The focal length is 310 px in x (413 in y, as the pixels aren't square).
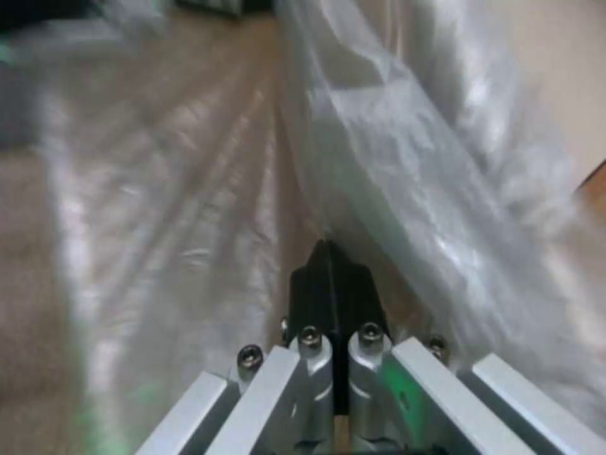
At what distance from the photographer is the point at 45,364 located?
0.369 meters

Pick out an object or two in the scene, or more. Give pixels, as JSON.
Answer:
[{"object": "garbage bag", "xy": [392, 158]}]

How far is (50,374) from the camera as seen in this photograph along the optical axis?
367 millimetres

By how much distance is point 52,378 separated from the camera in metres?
0.366

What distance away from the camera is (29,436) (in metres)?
0.351
